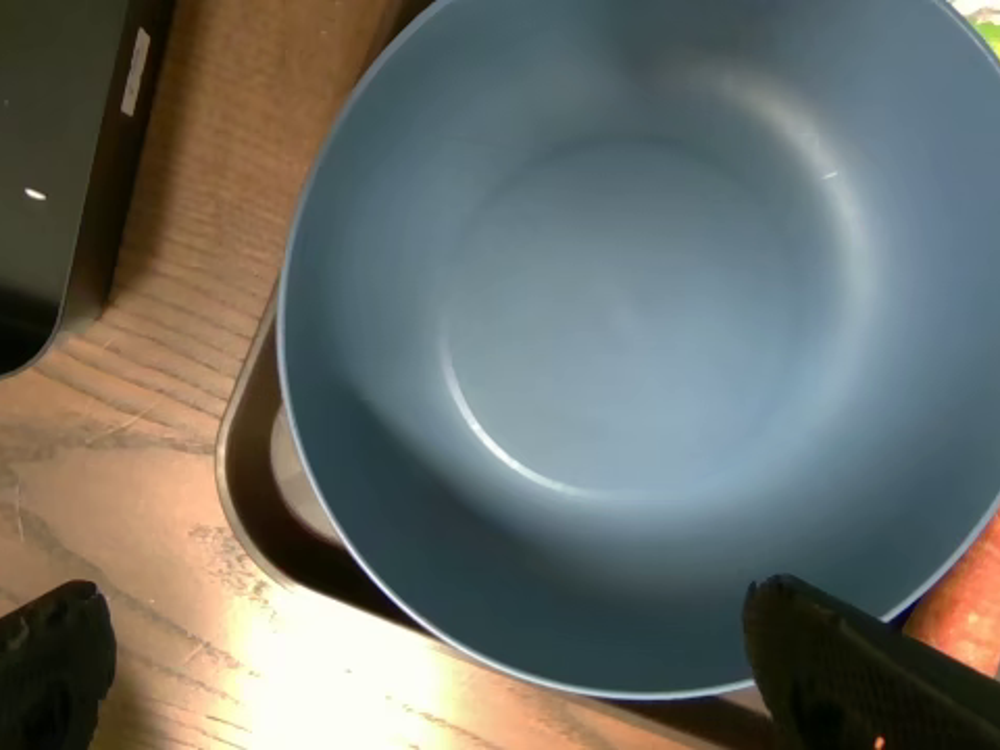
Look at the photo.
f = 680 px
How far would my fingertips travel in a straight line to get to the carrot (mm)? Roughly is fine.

Approximately 217 millimetres.

